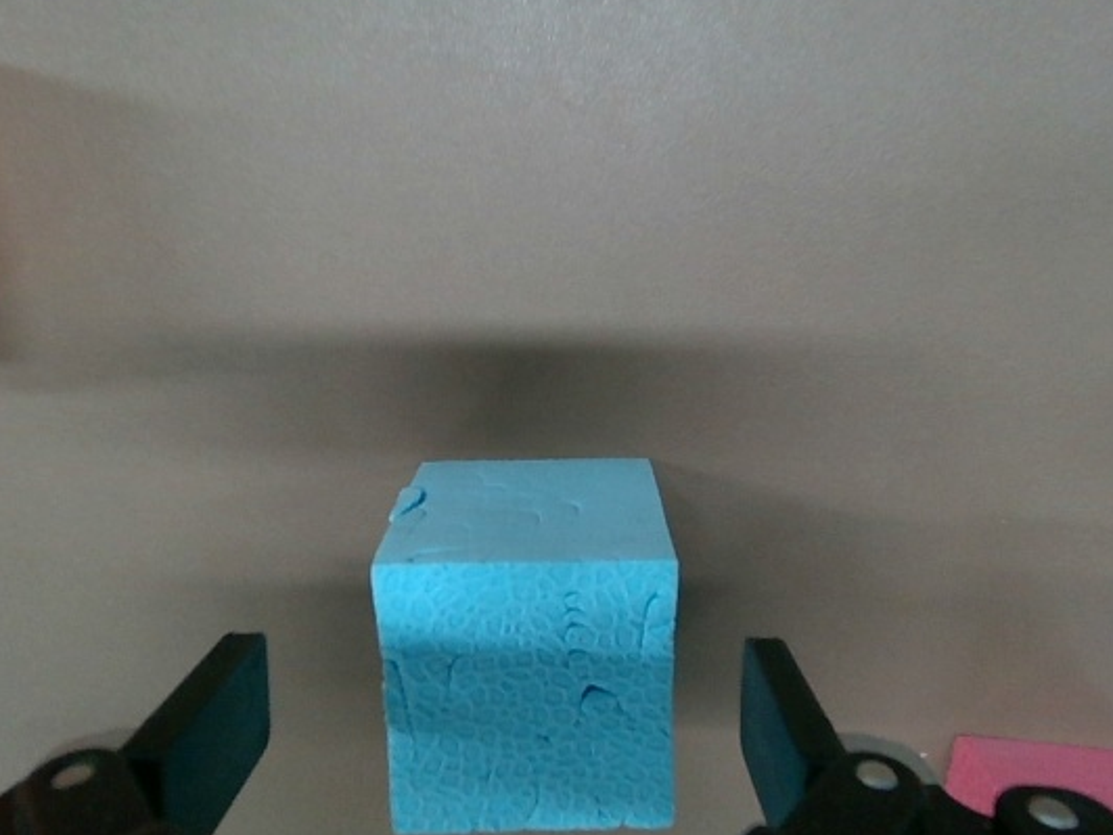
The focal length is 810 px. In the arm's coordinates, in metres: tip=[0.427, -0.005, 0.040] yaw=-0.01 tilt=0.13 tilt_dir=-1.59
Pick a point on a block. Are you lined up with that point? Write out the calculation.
Block: at (521, 572)
Going straight down, the gripper lands at: (507, 656)
Offset right in the picture ≈ 0.004 m
Offset up in the picture ≈ 0.024 m
Picture right, in the arm's axes = (cos(yaw), sin(yaw)) = (cos(-0.01), sin(-0.01)) = (1.000, -0.010)
Picture up, in the arm's axes = (-sin(yaw), cos(yaw)) = (0.010, 1.000)
Move = offset right × picture right + offset up × picture up = 0.004 × (1.000, -0.010) + 0.024 × (0.010, 1.000) = (0.004, 0.024) m
New position = tip + move = (0.427, -0.005) + (0.004, 0.024) = (0.431, 0.019) m
Length of the move = √(0.004² + 0.024²) = 0.024 m
Lined up (within 0.02 m)? 0.024 ≥ 0.02, so no
